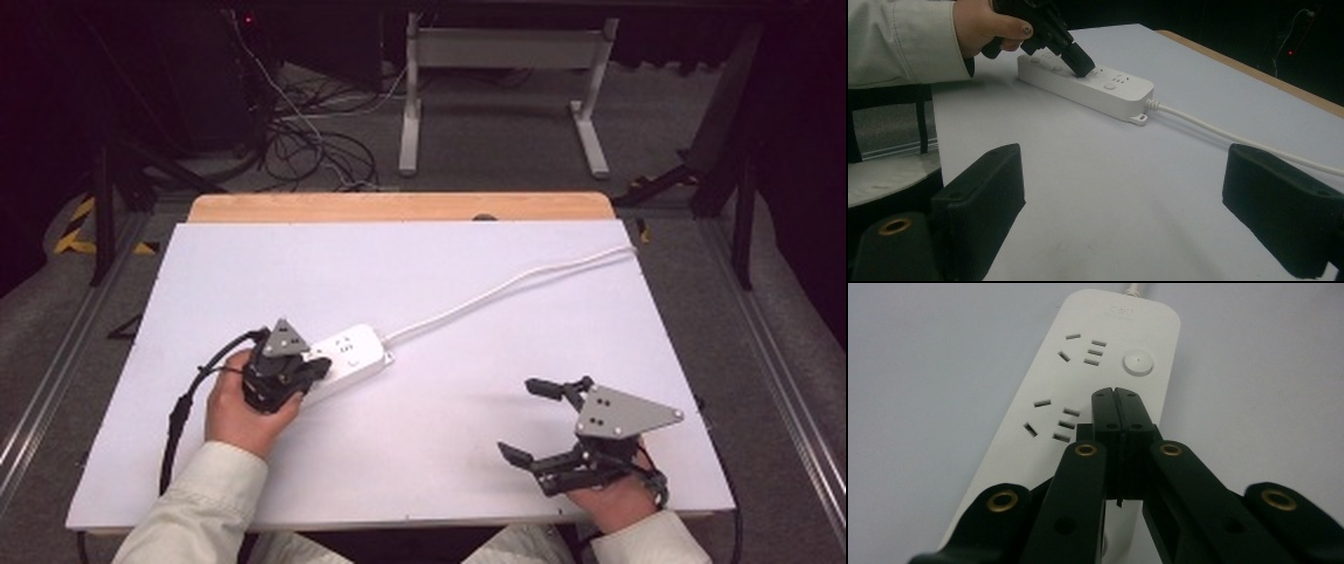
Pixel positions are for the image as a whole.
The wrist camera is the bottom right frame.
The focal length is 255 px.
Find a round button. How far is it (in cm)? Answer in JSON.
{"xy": [1137, 364], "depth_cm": 12.7}
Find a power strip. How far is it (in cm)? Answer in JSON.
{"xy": [1082, 388], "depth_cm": 12.4}
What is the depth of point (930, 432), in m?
0.147
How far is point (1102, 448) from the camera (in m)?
0.076
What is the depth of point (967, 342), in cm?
17.7
